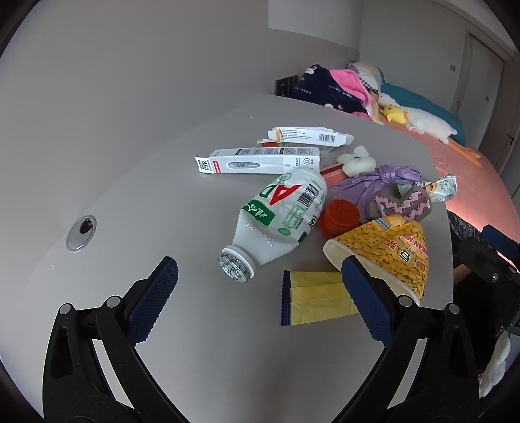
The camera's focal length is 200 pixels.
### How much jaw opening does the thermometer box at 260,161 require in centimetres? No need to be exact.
For the thermometer box at 260,161, the width is 3 cm.

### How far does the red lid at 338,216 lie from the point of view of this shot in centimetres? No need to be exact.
The camera sees the red lid at 338,216 at a depth of 18 cm.

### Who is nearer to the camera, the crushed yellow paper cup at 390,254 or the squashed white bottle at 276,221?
Of the crushed yellow paper cup at 390,254 and the squashed white bottle at 276,221, the one in front from the camera's view is the crushed yellow paper cup.

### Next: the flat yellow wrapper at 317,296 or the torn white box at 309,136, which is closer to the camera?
Depth-wise, of the flat yellow wrapper at 317,296 and the torn white box at 309,136, the nearer is the flat yellow wrapper.

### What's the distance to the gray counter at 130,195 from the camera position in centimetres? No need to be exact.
The scene depth at the gray counter at 130,195 is 25 cm.

